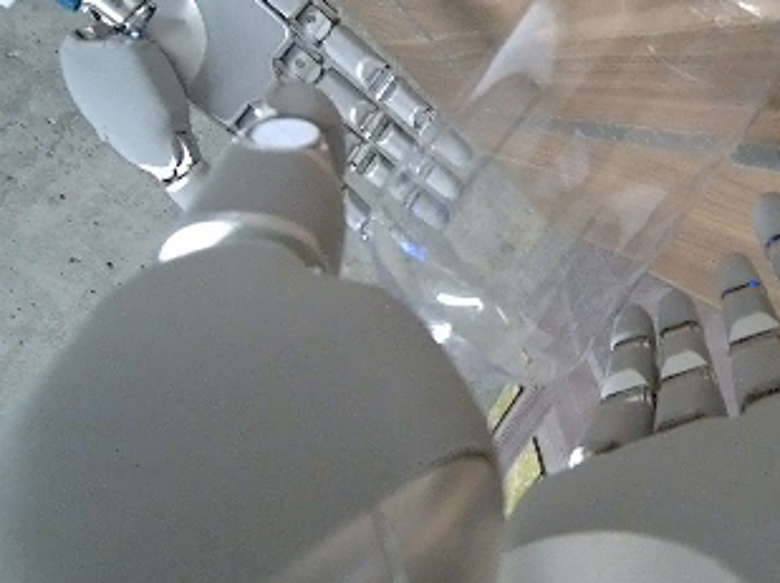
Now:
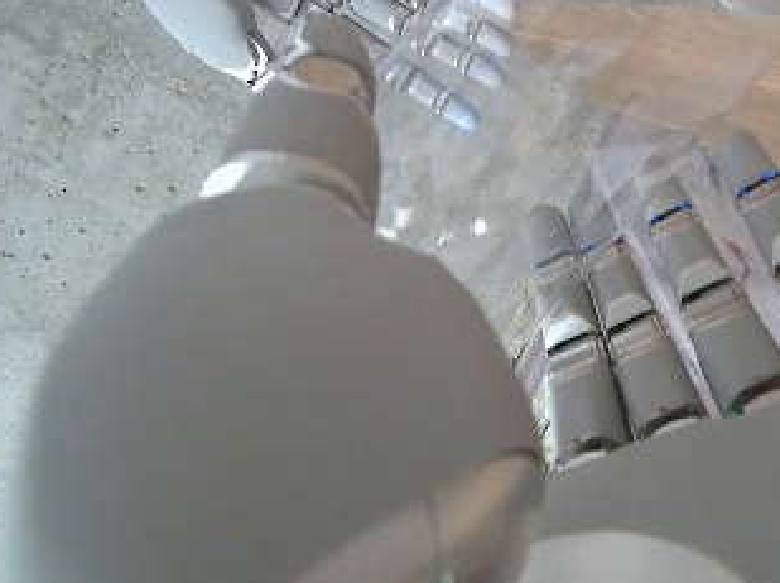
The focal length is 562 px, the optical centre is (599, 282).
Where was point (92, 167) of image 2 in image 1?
[25, 231]
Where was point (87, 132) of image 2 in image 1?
[30, 194]
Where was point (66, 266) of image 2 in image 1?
out of view
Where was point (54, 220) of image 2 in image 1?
out of view
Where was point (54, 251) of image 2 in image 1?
out of view
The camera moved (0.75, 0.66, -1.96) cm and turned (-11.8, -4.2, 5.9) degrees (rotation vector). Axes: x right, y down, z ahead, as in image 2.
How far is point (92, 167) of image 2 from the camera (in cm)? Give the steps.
Match in image 1: (25, 231)
Lens distortion: small, but non-square pixels can throw off triangulation
Depth by eye ~ 64.2 cm
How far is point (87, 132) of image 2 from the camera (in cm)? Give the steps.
Match in image 1: (30, 194)
Lens distortion: small, but non-square pixels can throw off triangulation
Depth by eye ~ 62.8 cm
